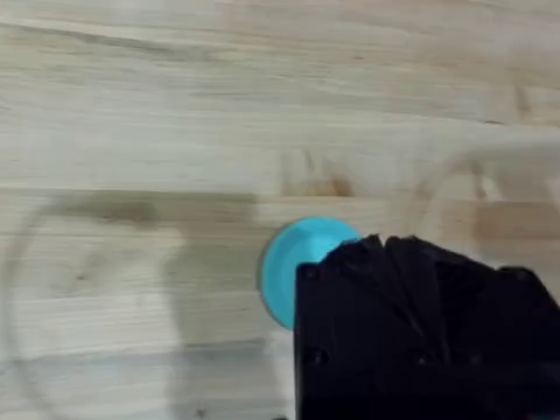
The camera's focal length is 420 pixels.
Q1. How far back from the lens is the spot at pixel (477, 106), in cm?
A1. 48 cm

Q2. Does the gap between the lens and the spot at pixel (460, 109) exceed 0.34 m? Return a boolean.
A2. true

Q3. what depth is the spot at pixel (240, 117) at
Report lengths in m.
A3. 0.41 m

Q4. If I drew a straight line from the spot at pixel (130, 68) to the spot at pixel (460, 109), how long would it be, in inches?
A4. 14 in

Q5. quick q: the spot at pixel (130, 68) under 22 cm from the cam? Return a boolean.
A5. false

